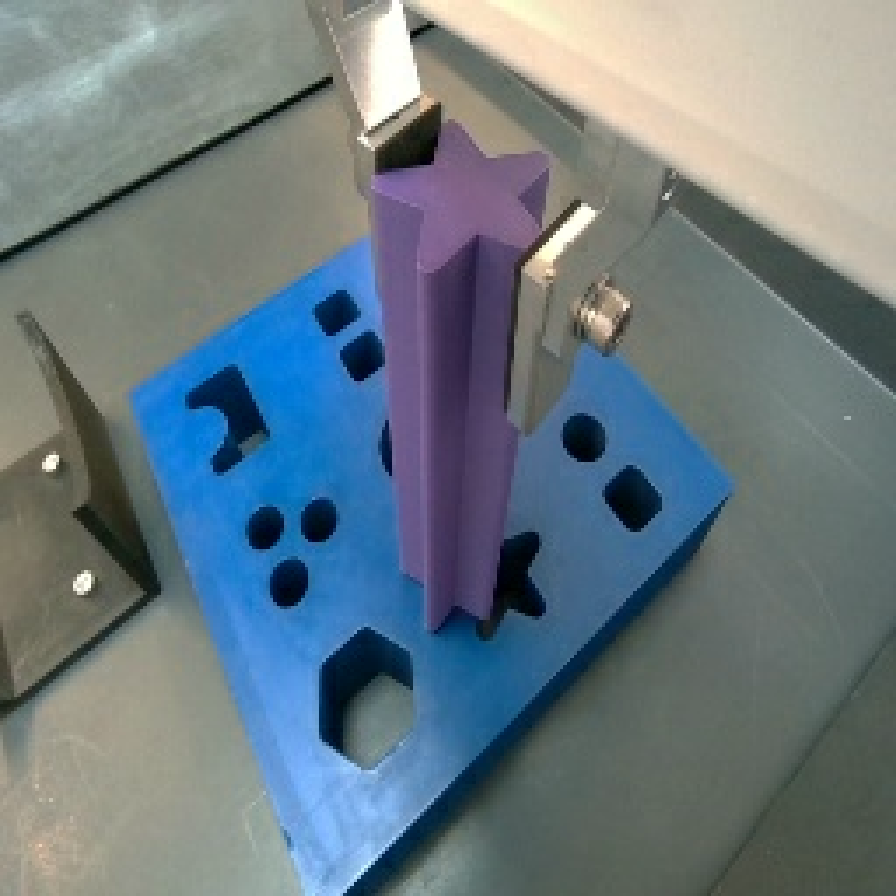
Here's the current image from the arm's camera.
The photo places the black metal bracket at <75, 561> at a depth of 31 centimetres.
